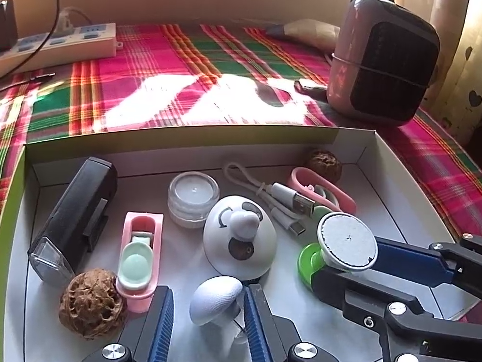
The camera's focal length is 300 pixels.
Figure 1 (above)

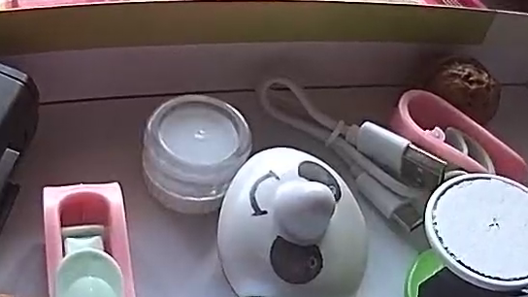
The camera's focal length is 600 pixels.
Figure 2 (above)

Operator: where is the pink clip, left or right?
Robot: right
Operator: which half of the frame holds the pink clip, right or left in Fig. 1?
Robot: right
